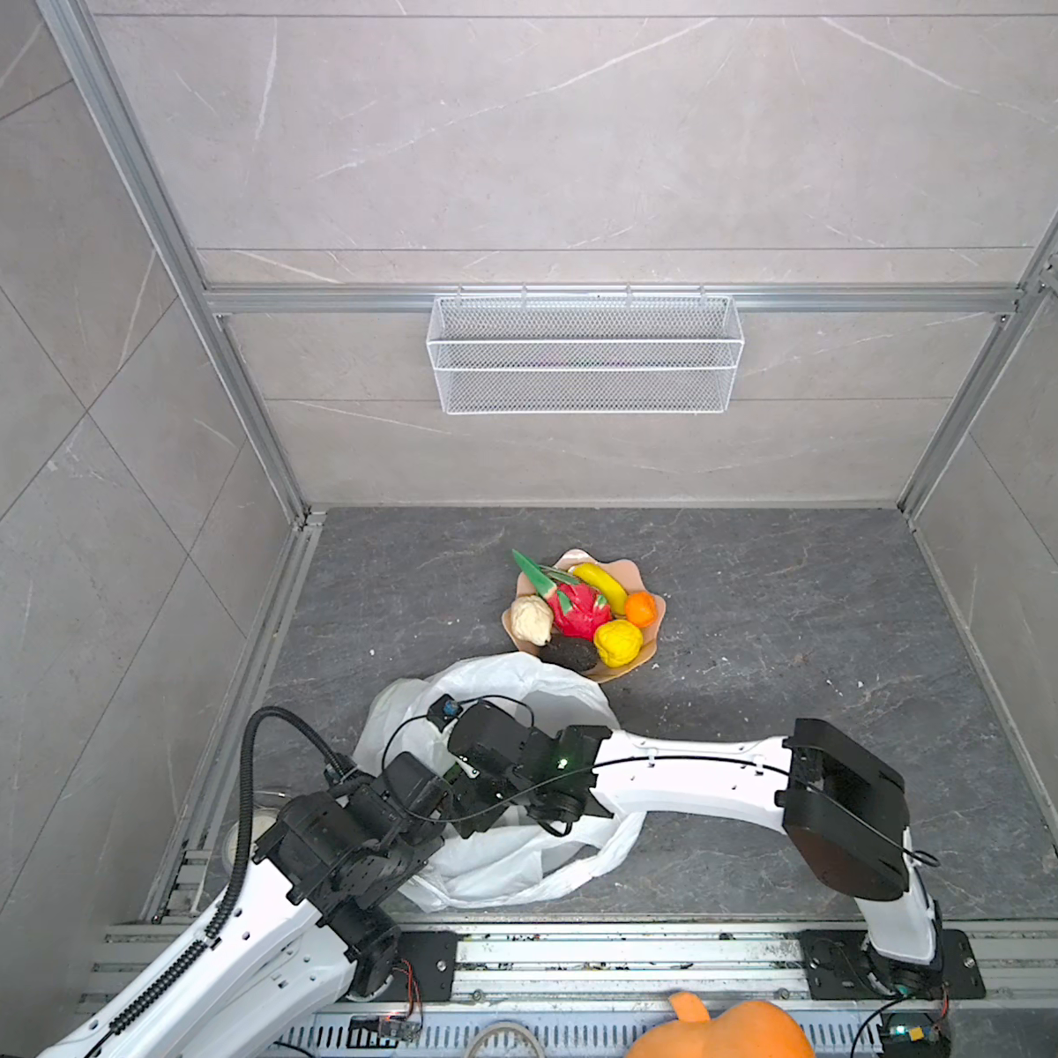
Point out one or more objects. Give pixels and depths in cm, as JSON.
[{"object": "white wire mesh basket", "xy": [666, 361], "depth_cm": 89.7}]
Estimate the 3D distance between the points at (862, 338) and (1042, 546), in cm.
40.8
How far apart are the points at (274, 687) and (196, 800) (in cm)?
18.4
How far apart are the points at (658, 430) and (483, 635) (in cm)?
46.8
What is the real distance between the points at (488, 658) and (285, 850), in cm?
35.2
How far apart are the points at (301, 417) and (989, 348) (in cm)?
112.3
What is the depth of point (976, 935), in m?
0.785
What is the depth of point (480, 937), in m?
0.784
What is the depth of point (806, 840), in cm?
46.9
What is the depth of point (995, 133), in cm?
78.6
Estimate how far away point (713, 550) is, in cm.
116.6
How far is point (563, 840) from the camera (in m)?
0.702
